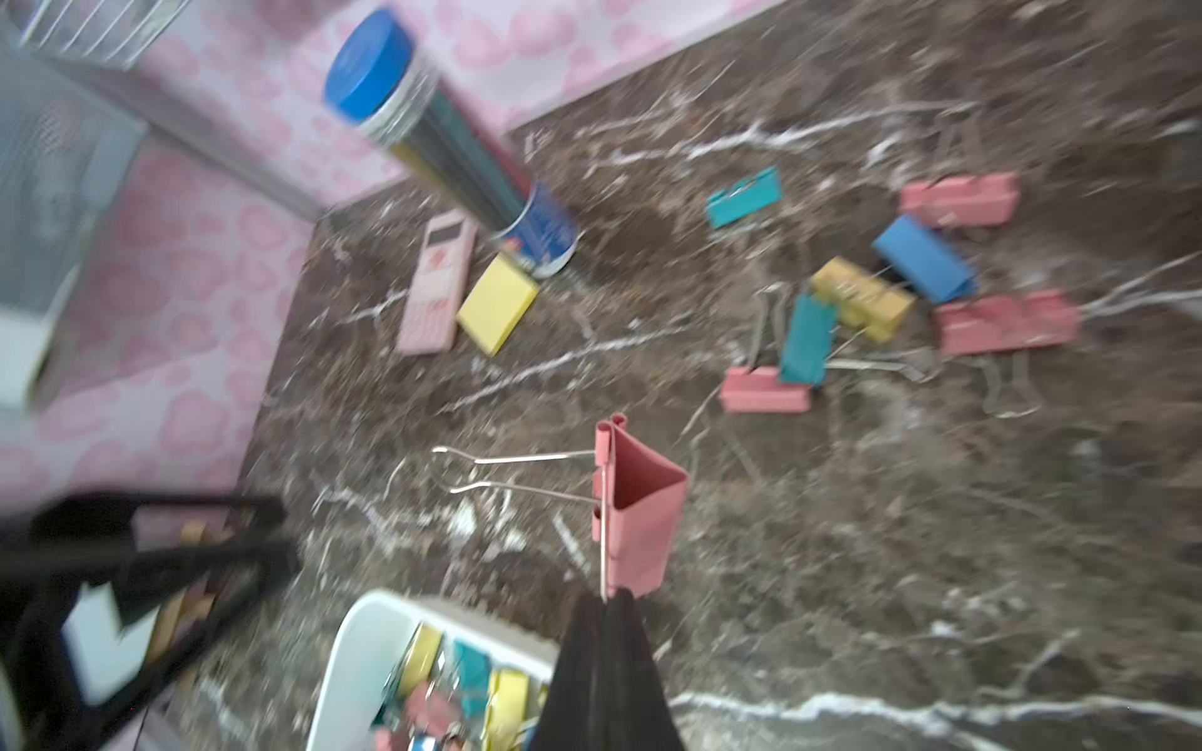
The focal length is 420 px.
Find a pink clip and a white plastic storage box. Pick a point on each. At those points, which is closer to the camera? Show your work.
Pink clip: pixel (991, 324), depth: about 21.9 cm
White plastic storage box: pixel (377, 629), depth: about 34.2 cm
Compare the depths: 21.9 < 34.2
Answer: pink clip
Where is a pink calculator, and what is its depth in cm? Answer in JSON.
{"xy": [440, 277], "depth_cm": 47.5}
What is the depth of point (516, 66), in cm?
48.8
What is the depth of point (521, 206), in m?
0.343
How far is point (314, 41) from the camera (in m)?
0.486
